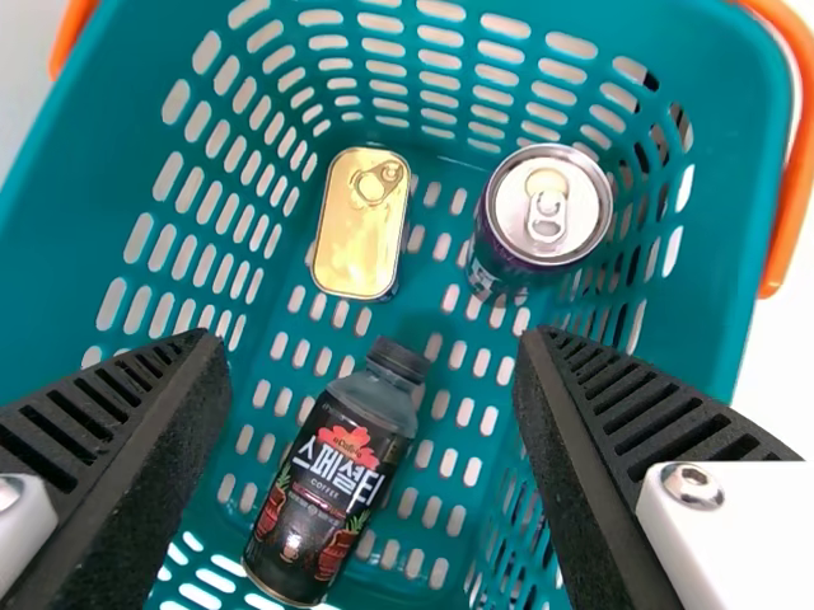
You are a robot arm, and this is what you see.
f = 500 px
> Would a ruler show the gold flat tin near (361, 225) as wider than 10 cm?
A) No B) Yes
A
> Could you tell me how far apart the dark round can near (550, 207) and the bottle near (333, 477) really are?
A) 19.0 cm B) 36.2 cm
A
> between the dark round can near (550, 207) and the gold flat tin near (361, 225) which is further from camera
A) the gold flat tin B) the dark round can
A
